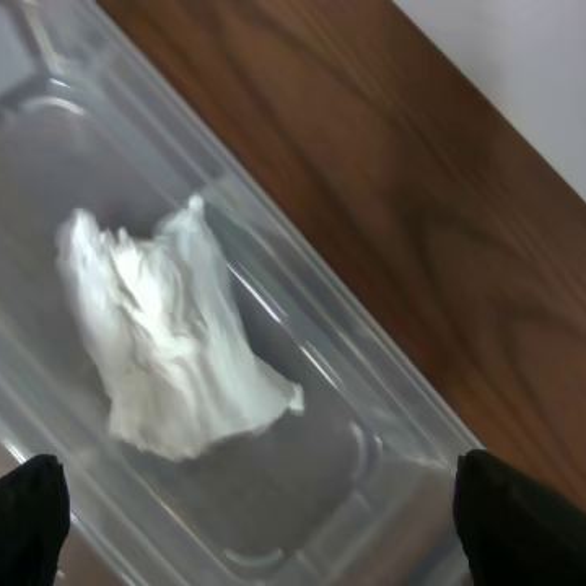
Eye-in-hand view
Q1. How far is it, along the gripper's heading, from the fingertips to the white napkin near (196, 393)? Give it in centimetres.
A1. Approximately 15.4 cm.

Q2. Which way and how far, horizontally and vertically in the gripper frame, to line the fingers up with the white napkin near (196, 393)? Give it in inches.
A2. Go 1.2 in left and 3.8 in down.

